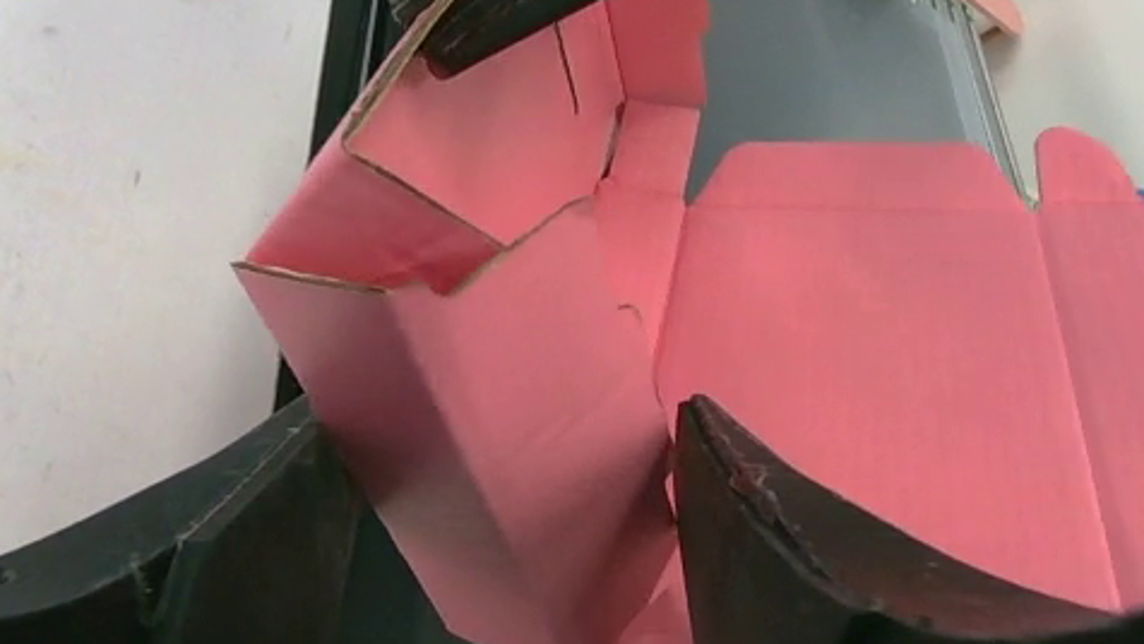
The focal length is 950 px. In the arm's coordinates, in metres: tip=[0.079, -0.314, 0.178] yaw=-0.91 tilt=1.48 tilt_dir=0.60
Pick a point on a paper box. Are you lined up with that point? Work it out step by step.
Paper box: at (491, 289)
Spot straight below the gripper: (516, 410)
Error right in the picture ≈ -0.028 m
Error up in the picture ≈ -0.006 m (measured parallel to the ground, though from here the point appears above the landing spot)
Picture right, in the arm's axes = (cos(yaw), sin(yaw)) = (cos(-0.91), sin(-0.91)) = (0.614, -0.790)
Picture up, in the arm's axes = (-sin(yaw), cos(yaw)) = (0.790, 0.614)
Move = error right × picture right + error up × picture up = -0.028 × (0.614, -0.790) + (-0.006) × (0.790, 0.614) = (-0.022, 0.018) m
Target = tip + move = (0.079, -0.314) + (-0.022, 0.018) = (0.057, -0.296) m
Distance to move = √((-0.022)² + 0.018²) = 0.028 m
Lined up (within 0.02 m)? 0.028 ≥ 0.02, so no
